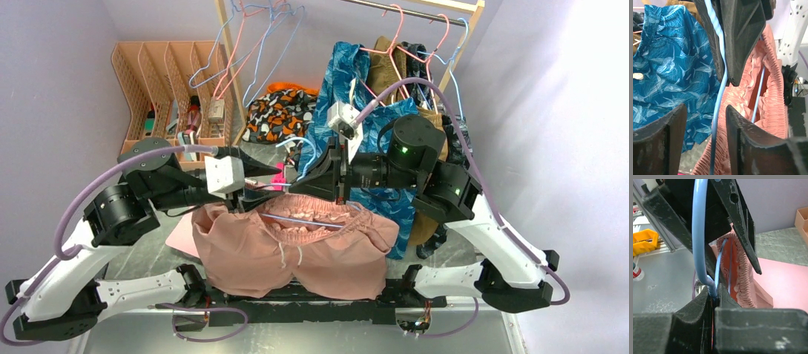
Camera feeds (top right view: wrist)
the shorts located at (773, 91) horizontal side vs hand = right
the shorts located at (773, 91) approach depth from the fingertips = 60 millimetres
